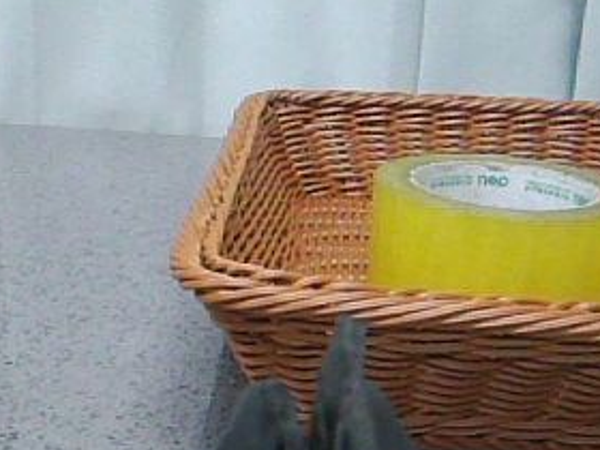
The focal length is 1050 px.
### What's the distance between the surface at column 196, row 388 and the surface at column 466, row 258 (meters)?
I get 0.11 meters.

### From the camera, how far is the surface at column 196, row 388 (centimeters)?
The camera is 39 centimeters from the surface at column 196, row 388.

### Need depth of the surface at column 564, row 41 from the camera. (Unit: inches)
Somewhere near 30 inches.

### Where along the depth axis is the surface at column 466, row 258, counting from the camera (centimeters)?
Its depth is about 40 centimeters.

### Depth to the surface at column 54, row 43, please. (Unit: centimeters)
Looks like 78 centimeters.

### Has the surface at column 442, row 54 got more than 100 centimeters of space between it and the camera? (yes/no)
no

